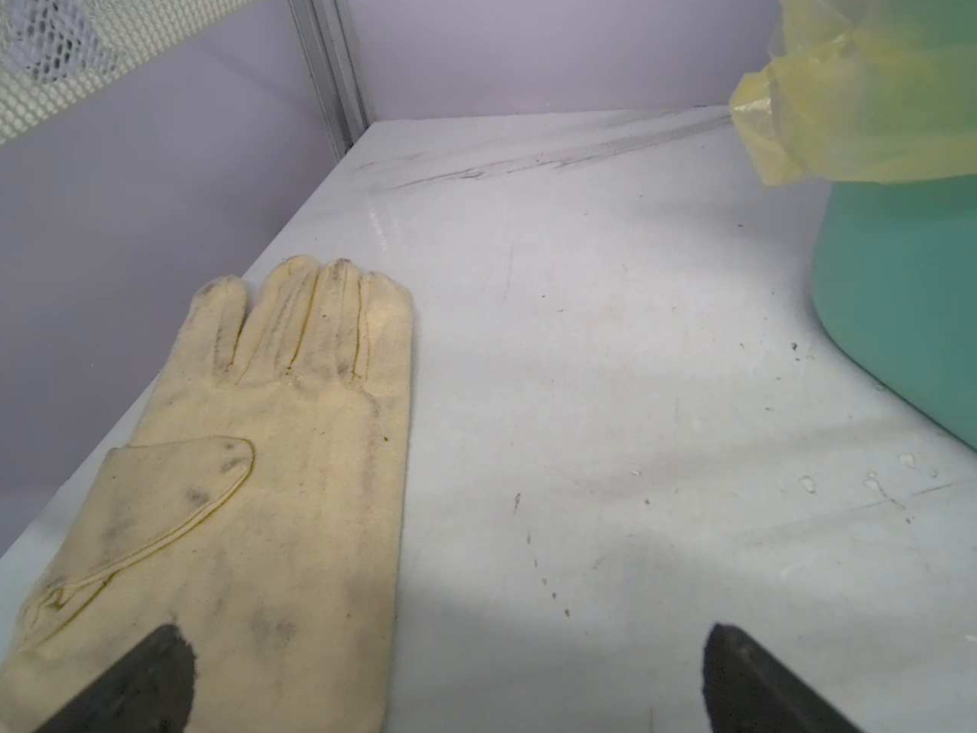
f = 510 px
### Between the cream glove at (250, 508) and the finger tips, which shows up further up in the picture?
The cream glove at (250, 508).

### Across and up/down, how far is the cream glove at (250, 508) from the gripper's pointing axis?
76 mm left and 47 mm down.

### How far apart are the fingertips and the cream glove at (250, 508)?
About 130 mm.

